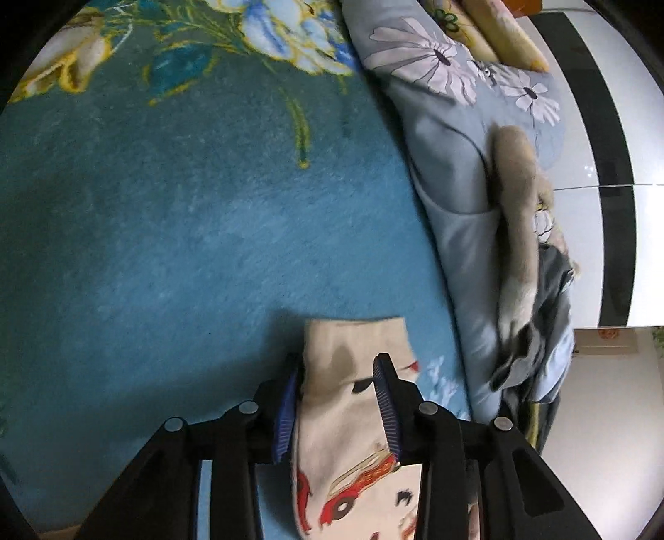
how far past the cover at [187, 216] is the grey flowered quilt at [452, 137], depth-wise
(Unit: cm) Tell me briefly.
8.1 centimetres behind.
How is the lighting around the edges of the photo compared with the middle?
Darker, especially at the corners
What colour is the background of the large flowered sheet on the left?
The sheet's background is blue, with a slight teal tone.
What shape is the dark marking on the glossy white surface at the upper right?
It is a long, curved band.
